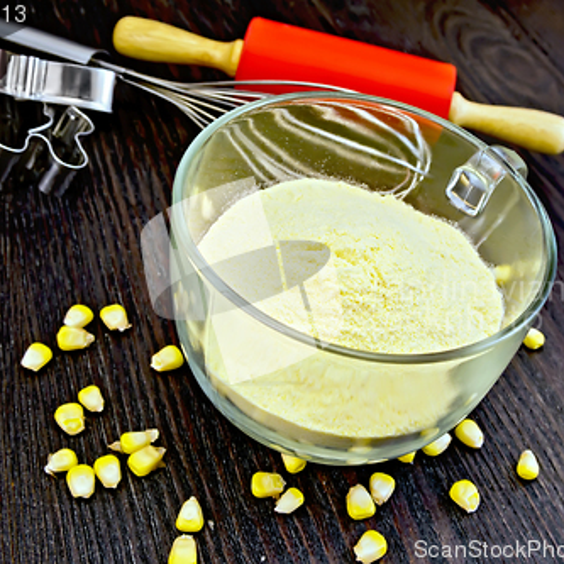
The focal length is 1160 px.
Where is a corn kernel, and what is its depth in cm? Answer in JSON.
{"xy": [134, 441], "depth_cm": 41.5}
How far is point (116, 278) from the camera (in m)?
0.46
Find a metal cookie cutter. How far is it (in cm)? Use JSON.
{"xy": [29, 77], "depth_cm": 50.9}
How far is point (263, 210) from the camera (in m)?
0.43
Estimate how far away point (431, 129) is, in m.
0.45
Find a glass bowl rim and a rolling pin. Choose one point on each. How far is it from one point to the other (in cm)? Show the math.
Glass bowl rim: pixel (331, 346), depth: about 35.6 cm
Rolling pin: pixel (342, 71), depth: about 51.6 cm
Gap across the image: about 11.3 cm
Depth gap = 51.6 - 35.6 = 16.0 cm
Straight-line distance = sqrt(gap across the image^2 + depth gap^2) = sqrt(11.3^2 + 16.0^2) = 19.6 cm
